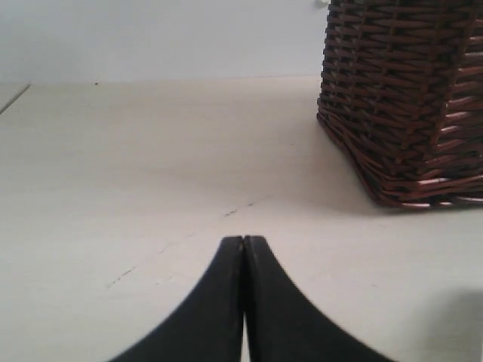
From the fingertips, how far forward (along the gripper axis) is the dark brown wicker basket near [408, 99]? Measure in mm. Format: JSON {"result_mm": 237}
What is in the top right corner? A dark brown wicker basket
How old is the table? Can't tell from the photo
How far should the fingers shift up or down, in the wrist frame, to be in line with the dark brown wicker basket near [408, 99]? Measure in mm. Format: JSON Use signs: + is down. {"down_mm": -8}
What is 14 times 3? 42
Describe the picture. A dark brown wicker basket stands on a pale, scuffed surface, with a dark pointed shape, likely part of the gripper, at the bottom of the view.
